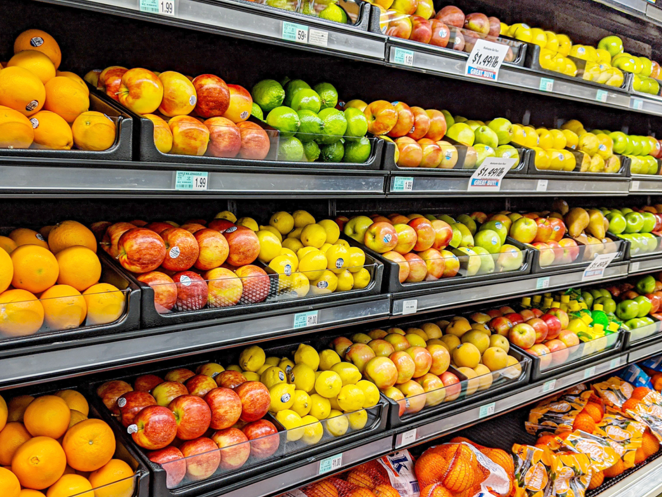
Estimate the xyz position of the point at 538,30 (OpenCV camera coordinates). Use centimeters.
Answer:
(91, -96, 243)

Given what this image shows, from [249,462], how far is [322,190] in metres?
0.77

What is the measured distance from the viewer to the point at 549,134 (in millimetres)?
2522

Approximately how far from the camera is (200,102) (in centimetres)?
140

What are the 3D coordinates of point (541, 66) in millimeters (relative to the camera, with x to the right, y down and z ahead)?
(831, -723, 2191)

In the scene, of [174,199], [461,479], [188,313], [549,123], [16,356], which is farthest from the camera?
[549,123]

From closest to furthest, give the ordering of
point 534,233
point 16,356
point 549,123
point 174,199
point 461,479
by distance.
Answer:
point 16,356
point 174,199
point 461,479
point 534,233
point 549,123

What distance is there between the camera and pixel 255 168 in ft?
4.44

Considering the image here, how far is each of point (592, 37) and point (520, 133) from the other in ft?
3.18

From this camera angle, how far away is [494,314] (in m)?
2.52

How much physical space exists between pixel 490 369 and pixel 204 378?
1.20m

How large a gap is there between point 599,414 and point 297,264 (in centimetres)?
196

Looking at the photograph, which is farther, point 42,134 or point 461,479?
point 461,479

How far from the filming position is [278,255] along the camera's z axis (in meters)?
1.58

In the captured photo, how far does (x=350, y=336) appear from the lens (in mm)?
2107

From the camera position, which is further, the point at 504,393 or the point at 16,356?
the point at 504,393

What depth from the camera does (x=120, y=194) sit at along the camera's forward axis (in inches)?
44.9

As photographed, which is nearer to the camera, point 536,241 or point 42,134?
point 42,134

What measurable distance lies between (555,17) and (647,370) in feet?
7.02

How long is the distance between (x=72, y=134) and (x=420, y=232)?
4.00ft

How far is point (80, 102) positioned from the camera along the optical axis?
3.79 feet

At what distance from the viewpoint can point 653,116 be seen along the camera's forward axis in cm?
339

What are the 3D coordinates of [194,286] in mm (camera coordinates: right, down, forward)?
(-340, 95, 1293)
